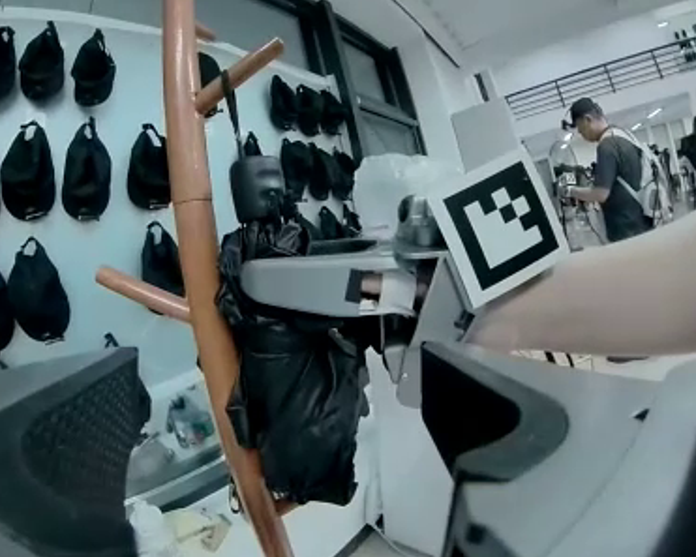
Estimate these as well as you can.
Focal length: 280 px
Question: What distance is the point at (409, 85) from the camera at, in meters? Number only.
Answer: 1.95

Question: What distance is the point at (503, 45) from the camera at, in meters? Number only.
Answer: 2.26

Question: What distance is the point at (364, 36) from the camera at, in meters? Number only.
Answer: 1.63

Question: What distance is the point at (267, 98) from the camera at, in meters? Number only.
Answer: 0.99

